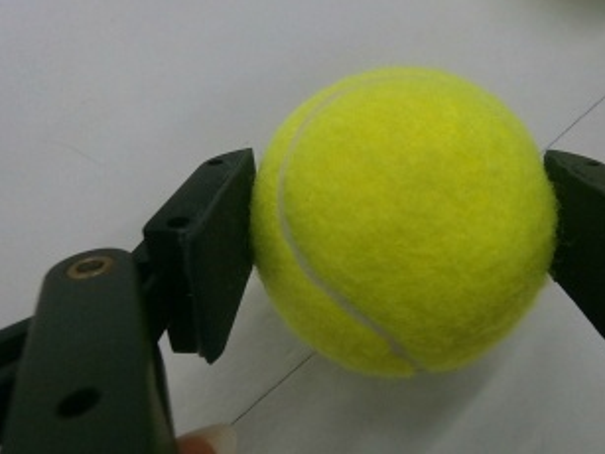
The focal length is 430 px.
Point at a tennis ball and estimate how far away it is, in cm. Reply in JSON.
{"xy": [403, 202], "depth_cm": 8.0}
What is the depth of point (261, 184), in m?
0.096
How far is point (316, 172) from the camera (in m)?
0.083
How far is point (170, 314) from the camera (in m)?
0.078
